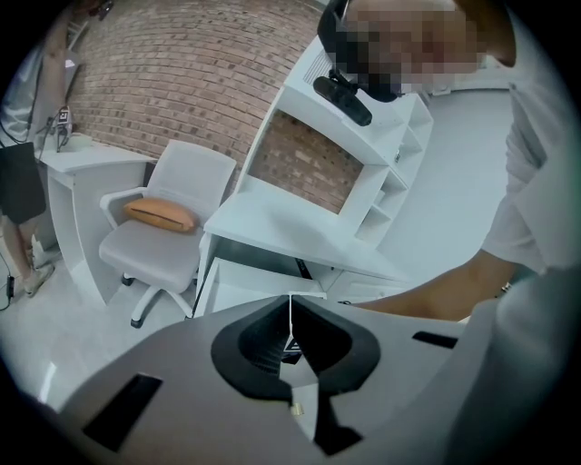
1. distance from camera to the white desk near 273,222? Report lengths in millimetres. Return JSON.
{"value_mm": 418}
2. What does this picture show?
A wide-angle view past a gripper's dark jaws shows a person leaning over beside white furniture, with an office chair, a brick-patterned wall and part of another person in the background.
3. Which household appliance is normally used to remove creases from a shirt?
An iron
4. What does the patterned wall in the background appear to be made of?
Brick, or brick-look wallpaper
